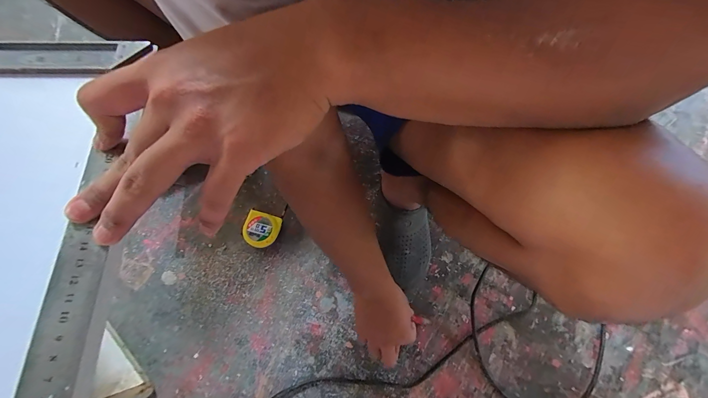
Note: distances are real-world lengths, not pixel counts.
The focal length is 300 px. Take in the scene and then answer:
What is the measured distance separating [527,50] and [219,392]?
62.5 cm

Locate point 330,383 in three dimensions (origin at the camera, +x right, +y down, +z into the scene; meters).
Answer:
(-0.041, 0.316, 0.519)

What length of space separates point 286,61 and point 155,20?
18.30 inches

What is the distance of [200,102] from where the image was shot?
15.3 cm

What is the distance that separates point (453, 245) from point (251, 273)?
39.7 centimetres

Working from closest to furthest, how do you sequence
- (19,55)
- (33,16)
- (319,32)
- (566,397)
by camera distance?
1. (319,32)
2. (19,55)
3. (566,397)
4. (33,16)

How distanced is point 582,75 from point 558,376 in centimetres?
56.8

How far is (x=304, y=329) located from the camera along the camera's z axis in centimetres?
54.8

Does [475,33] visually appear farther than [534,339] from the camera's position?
No

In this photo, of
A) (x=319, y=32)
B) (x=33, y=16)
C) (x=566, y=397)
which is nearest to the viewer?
(x=319, y=32)

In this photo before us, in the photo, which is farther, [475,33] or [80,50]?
[80,50]

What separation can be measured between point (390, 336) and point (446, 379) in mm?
166

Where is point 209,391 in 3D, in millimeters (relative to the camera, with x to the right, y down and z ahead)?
(-244, 326, 513)

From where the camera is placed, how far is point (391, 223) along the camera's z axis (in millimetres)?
539

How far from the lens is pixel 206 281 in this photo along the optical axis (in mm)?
574

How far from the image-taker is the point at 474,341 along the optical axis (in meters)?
0.537

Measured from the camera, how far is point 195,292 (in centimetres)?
56.9

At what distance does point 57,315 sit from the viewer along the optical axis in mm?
170

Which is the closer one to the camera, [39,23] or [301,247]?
[301,247]

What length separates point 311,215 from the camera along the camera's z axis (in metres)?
0.399

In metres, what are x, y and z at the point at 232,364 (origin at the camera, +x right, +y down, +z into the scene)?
(-0.211, 0.288, 0.528)

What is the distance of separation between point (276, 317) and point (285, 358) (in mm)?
70

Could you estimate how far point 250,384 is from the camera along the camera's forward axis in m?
0.518
